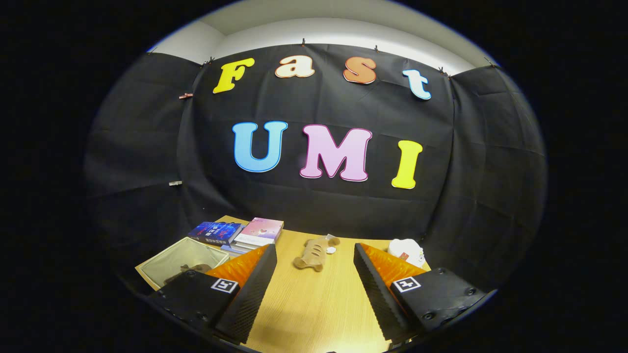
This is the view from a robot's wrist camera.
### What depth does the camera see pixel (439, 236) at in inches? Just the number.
30.1

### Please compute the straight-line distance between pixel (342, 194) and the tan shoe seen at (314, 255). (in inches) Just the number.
16.4

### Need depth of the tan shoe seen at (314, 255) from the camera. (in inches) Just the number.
22.1

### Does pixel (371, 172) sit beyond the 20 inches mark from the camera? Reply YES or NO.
YES

